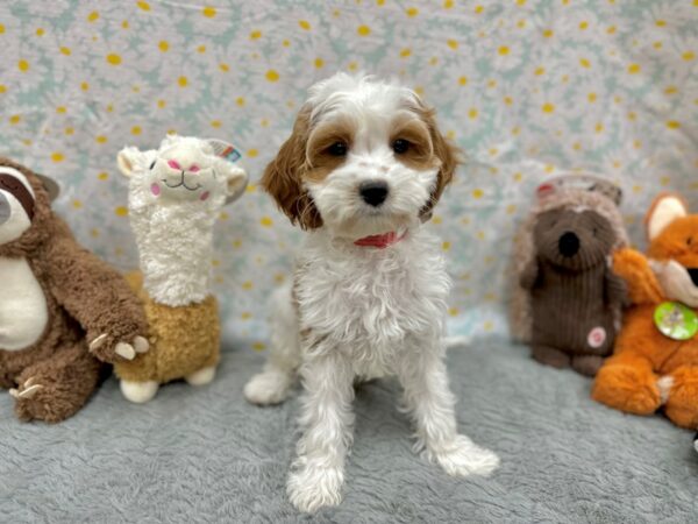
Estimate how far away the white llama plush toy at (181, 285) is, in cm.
44.6
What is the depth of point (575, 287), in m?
0.52
